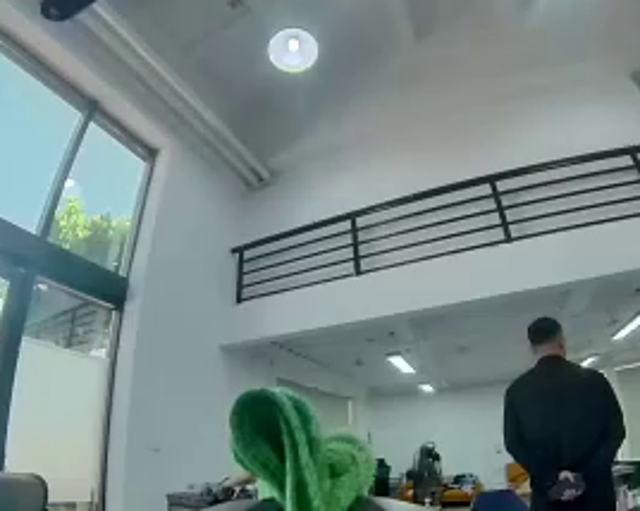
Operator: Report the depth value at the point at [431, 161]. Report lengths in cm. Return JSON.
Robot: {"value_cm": 391.6}
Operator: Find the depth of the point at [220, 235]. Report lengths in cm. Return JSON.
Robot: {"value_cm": 426.8}
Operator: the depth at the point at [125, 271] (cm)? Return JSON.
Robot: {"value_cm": 325.3}
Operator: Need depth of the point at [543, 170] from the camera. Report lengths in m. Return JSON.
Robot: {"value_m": 3.307}
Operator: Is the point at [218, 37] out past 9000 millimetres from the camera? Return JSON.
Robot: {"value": false}
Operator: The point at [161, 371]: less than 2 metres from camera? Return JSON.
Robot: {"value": false}
